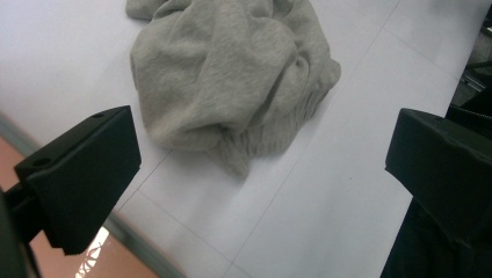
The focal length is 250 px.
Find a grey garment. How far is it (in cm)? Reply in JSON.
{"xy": [236, 71], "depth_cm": 14.8}
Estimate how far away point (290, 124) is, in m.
0.20
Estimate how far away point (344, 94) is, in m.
0.26
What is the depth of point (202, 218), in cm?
19.8
